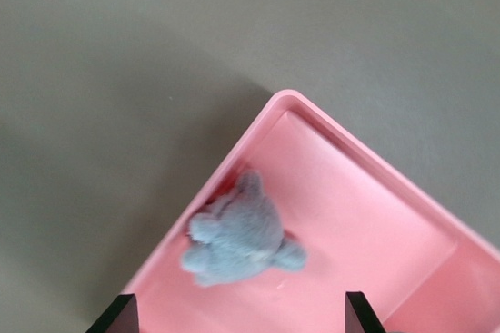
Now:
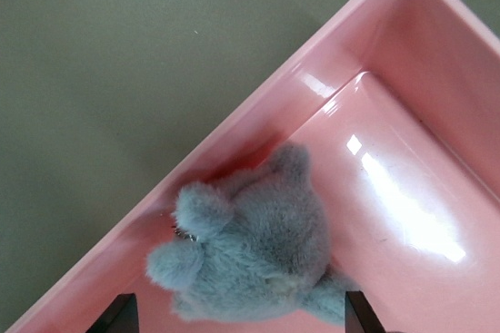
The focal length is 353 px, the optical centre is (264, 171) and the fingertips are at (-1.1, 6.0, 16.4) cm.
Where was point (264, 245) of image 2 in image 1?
[242, 238]
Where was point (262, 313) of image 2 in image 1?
[248, 274]
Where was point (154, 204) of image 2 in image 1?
[177, 230]
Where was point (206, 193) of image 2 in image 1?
[205, 219]
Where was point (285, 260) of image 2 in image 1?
[256, 244]
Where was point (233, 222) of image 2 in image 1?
[222, 230]
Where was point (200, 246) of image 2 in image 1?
[207, 246]
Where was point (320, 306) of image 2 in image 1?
[282, 263]
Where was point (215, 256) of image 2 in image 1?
[216, 249]
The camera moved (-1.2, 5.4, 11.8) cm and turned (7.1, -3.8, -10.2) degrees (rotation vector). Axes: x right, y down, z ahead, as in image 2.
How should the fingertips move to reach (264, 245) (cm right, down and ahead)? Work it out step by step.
In image 1: (242, 238)
Lens distortion: small
Without the rotation = (242, 238) rotated by (-7.1, 3.8, 10.2) degrees = (249, 281)
Parallax in y = 281 - 245 = 36 px
Pixels from centre = 281 - 171 = 110 px
Depth = (focal length * move down - pixels from centre * move ahead) / parallax = (353 * 5.4 - 110 * 11.8) / 36 = (1906.2 - 1298) / 36 = 608.2 / 36 = 16.9 cm
Right of the camera = (x - centre x) * depth / focal length = (264 - 264) * 16.9 / 353 = 0.0 cm
Down from the camera = (y - centre y) * depth / focal length = (245 - 171) * 16.9 / 353 = 3.5 cm
Offset = (right, down, depth) - fingertips = (0.0, 3.5, 16.9) - (-1.1, 6.0, 16.4) = (1.1, -2.5, 0.5) cm
Between the fingers? no
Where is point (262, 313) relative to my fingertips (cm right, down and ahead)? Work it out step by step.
In image 1: (248, 274)
Lens distortion: small
Without the rotation = (248, 274) rotated by (-7.1, 3.8, 10.2) degrees = (248, 320)
Parallax in x = 248 - 262 = -14 px
Pixels from centre = 248 - 264 = -16 px
Depth = (focal length * move right - pixels from centre * move ahead) / parallax = (353 * (-1.2) - (-16) * 11.8) / (-14) = (-423.6 - (-188.8)) / (-14) = -234.8 / (-14) = 16.8 cm
Right of the camera = (x - centre x) * depth / focal length = (262 - 264) * 16.8 / 353 = -0.1 cm
Down from the camera = (y - centre y) * depth / focal length = (313 - 171) * 16.8 / 353 = 6.8 cm
Offset = (right, down, depth) - fingertips = (-0.1, 6.8, 16.8) - (-1.1, 6.0, 16.4) = (1.0, 0.8, 0.4) cm
Between the fingers? yes
